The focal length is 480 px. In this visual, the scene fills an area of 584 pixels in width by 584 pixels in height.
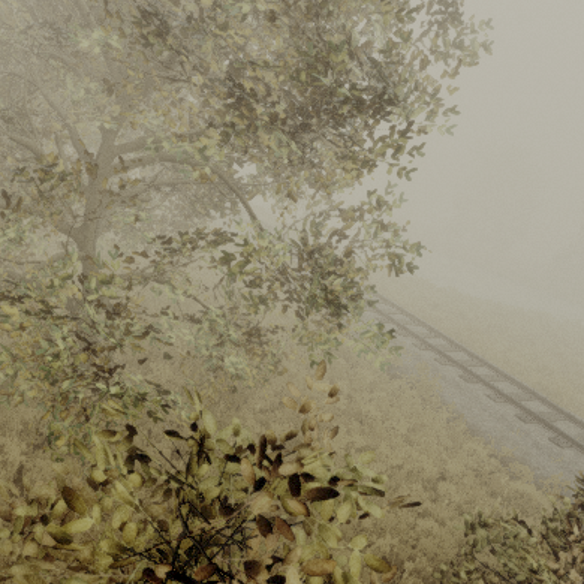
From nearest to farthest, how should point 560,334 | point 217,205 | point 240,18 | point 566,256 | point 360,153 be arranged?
point 240,18 < point 360,153 < point 217,205 < point 560,334 < point 566,256

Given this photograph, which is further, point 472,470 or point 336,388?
point 472,470

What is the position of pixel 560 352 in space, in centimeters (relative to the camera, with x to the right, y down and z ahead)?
(1194, 278, 2132)

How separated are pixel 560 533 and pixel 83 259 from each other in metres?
7.57

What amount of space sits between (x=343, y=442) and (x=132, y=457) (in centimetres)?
605

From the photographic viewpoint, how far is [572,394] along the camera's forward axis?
16.4m

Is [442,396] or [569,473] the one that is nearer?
[569,473]

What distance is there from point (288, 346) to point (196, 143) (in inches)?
348

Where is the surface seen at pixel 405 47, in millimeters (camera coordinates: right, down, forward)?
(1090, -2342, 4806)

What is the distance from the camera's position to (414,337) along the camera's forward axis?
637 inches

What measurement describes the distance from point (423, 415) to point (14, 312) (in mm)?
9780

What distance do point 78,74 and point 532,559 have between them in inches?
356

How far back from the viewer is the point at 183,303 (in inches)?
519

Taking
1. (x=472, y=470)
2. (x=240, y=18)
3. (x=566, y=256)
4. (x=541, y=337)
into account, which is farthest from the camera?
(x=566, y=256)

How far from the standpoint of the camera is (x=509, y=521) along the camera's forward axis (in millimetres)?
5608

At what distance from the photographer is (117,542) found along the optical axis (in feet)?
7.59

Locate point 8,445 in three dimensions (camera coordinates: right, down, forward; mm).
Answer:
(-3903, 2133, 6418)

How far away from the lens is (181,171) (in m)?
5.66

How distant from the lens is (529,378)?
16462mm

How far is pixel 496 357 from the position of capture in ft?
58.4

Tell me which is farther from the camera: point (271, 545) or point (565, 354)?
point (565, 354)

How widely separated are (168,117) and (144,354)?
6214mm
